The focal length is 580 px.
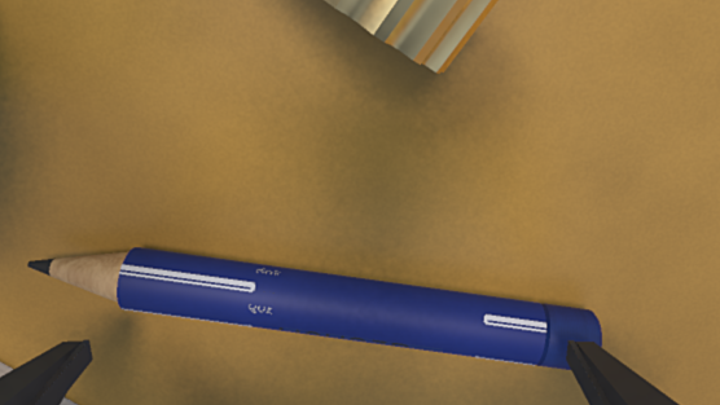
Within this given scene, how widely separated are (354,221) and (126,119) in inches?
2.22

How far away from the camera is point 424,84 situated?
0.125 metres

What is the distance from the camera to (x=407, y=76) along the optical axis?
12.5 centimetres

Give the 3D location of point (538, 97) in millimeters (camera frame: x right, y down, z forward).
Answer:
(39, -23, 125)

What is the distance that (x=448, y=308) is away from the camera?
132 millimetres

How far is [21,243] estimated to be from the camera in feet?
0.476

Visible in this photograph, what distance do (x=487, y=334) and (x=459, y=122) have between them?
4.8 cm

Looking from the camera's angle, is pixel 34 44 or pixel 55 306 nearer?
pixel 34 44

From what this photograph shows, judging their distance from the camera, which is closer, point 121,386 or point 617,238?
point 617,238

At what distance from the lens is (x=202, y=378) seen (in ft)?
0.515

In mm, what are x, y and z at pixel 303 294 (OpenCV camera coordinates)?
(-13, 21, 131)

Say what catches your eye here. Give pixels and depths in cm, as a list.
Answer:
- marker (330, 304): 13.1 cm

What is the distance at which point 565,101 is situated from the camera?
12.4 centimetres

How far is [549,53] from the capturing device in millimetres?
121

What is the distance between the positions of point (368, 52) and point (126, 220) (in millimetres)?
70

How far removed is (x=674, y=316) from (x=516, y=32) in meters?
0.081

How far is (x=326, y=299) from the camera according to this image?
13.1cm
